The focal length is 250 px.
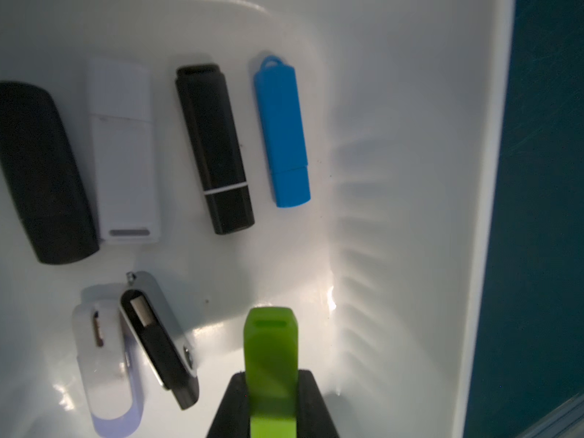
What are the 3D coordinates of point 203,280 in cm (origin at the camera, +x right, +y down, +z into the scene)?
(-4.1, 2.7, 11.0)

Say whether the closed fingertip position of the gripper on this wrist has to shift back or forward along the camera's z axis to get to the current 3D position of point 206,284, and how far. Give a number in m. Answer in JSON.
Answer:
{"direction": "forward", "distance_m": 0.018}

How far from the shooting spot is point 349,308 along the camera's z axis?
0.141 meters

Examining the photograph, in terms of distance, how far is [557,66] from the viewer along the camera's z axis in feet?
0.564

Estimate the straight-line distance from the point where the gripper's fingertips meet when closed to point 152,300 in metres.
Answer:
0.056

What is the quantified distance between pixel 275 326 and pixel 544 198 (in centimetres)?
23.6

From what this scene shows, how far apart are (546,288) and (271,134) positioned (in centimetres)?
28.7

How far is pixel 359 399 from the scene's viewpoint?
15.3 centimetres

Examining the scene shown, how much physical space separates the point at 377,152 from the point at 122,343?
0.128m

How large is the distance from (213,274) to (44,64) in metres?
0.088

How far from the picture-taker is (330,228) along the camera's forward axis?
0.130 m

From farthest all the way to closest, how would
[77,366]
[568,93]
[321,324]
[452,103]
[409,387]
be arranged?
1. [568,93]
2. [321,324]
3. [409,387]
4. [77,366]
5. [452,103]

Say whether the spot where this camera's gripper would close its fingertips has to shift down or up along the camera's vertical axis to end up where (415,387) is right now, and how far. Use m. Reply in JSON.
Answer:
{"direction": "down", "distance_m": 0.021}

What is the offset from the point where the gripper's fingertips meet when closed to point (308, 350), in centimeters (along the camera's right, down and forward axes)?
(1.5, 2.0, 5.0)

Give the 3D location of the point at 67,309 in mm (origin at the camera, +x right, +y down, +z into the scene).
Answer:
(-88, 33, 89)

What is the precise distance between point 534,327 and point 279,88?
31.1cm

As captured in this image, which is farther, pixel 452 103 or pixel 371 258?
pixel 371 258

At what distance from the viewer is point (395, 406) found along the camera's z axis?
130 millimetres

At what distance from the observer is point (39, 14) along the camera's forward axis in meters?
0.071

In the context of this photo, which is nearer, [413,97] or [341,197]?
[413,97]

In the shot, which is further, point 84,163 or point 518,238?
point 518,238

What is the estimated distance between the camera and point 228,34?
3.54 inches

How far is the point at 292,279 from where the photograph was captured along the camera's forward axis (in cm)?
12.9

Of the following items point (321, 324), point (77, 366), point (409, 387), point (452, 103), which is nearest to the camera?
point (452, 103)

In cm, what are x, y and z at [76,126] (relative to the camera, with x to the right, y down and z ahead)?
(-7.3, -2.9, 8.0)

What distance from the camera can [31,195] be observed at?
0.073 metres

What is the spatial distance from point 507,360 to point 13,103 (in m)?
0.365
